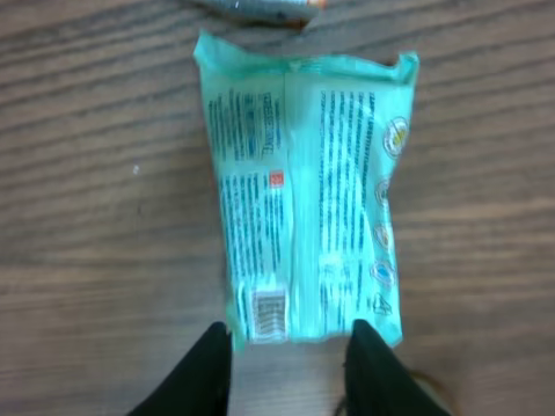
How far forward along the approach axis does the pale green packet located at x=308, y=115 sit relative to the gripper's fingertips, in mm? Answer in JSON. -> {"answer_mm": 53}
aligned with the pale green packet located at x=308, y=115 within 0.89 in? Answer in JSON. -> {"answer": false}
